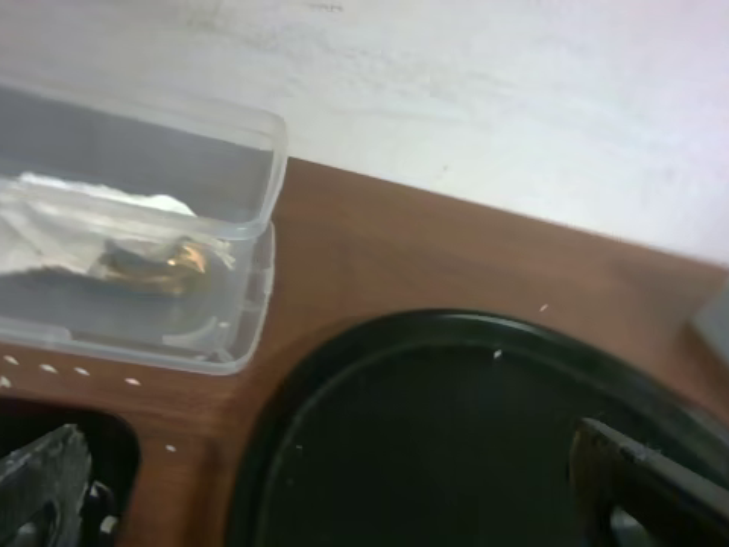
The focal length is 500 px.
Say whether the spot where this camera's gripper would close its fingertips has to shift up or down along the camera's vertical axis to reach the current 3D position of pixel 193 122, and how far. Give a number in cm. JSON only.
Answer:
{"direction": "up", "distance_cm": 15.7}

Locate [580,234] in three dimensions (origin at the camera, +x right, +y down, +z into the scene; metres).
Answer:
(0.279, -0.050, 0.655)

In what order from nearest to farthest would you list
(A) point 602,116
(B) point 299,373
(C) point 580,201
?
(B) point 299,373 < (A) point 602,116 < (C) point 580,201

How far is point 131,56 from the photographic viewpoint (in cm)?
53.4

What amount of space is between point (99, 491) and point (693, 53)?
67.3 cm

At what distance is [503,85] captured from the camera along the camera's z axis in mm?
565

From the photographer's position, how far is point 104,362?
28.0 cm

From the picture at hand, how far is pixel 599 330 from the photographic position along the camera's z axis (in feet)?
1.556

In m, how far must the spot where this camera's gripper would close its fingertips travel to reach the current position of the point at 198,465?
0.183

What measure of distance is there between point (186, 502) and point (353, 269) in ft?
0.810

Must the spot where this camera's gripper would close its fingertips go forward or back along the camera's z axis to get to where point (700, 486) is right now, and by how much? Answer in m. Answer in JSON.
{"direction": "back", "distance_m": 0.024}

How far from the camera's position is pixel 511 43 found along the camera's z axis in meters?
0.540

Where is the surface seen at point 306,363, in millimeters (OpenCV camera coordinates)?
(-36, 55, 301)

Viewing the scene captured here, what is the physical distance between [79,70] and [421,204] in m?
0.422

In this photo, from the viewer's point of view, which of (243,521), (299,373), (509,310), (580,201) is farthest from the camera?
(580,201)

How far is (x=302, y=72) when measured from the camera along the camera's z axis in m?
0.550

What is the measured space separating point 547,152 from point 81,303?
530 mm

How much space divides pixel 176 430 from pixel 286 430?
0.193ft

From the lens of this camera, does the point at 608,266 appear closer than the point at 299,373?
No

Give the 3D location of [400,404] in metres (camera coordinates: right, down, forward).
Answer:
(0.022, 0.084, 0.319)

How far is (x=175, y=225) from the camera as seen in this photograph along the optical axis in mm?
314

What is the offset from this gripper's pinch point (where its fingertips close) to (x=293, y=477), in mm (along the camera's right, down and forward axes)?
(-30, 72, 159)

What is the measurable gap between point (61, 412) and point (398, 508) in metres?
0.183

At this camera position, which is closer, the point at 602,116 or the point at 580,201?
the point at 602,116

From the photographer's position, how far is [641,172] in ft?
2.050

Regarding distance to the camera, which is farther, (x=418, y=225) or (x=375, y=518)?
(x=418, y=225)

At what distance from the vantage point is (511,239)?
0.585 metres
